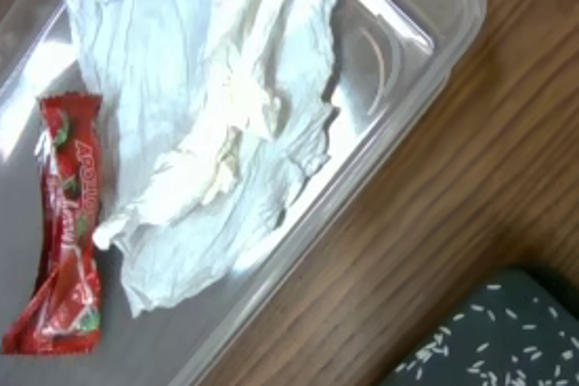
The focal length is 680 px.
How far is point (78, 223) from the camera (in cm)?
32.1
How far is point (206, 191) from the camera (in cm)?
32.5
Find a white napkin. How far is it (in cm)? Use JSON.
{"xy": [202, 24], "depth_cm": 32.4}
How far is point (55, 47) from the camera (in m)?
0.34
